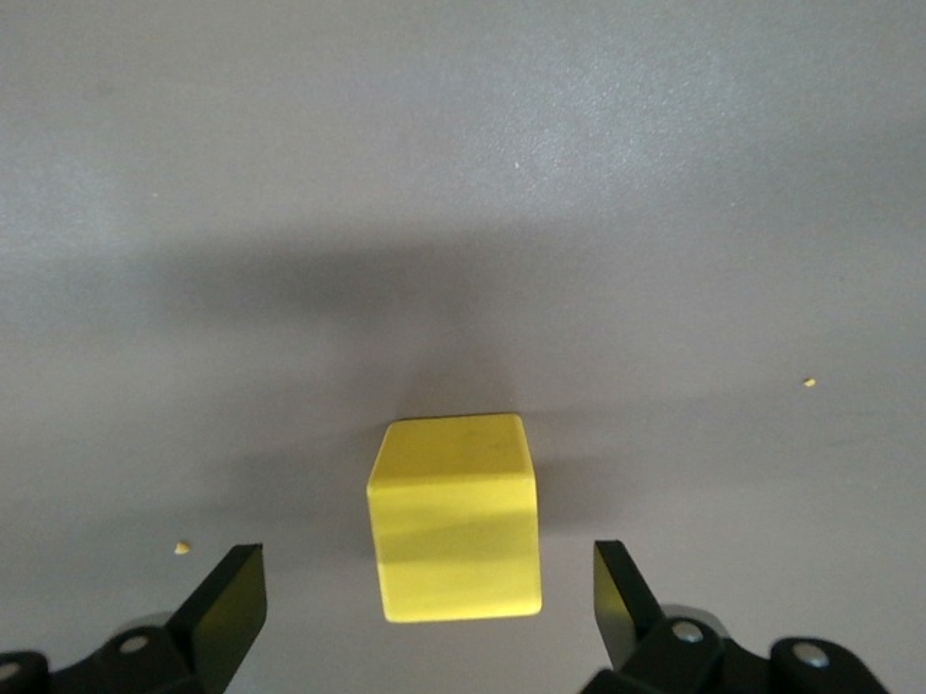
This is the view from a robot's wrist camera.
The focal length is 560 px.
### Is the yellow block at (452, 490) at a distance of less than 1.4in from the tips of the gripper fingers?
yes

